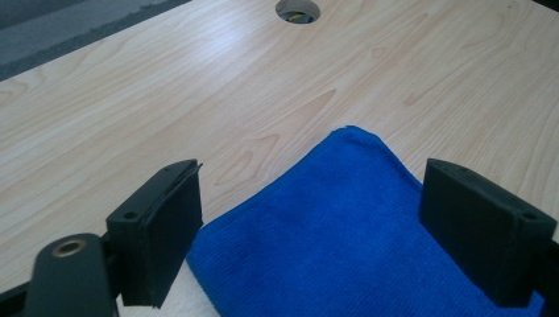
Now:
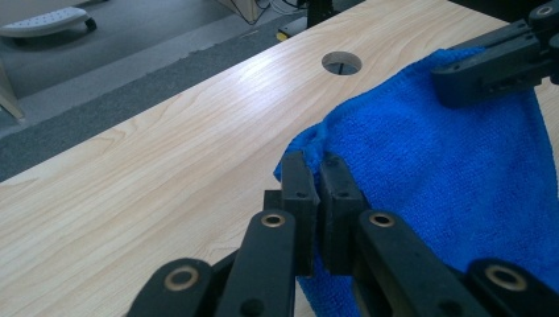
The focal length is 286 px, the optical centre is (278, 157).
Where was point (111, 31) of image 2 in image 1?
out of view
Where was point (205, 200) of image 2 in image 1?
[129, 164]
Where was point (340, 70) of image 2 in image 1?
[297, 19]
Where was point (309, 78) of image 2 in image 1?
[260, 26]
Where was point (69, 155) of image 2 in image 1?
out of view
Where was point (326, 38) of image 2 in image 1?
out of view
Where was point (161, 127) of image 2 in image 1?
[77, 79]
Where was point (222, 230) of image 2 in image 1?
hidden
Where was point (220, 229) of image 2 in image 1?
hidden
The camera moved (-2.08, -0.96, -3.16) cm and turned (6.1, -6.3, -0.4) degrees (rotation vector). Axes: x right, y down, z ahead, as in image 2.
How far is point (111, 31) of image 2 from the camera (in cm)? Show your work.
Match in image 1: out of view, so can't triangulate
Estimated depth: about 149.2 cm
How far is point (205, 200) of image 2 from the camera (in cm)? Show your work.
Match in image 1: (129, 164)
Lens distortion: small
Corrected for the turn = (129, 164) rotated by (-6.1, 6.3, 0.4) degrees = (166, 193)
Parallax in x = 166 - 205 = -39 px
Pixels from centre = 166 - 278 = -112 px
Depth = (focal length * move right - pixels from centre * move ahead) / parallax = (286 * (-2.08) - (-112) * (-3.16)) / (-39) = (-594.88 - 353.92) / (-39) = -948.8 / (-39) = 24.3 cm
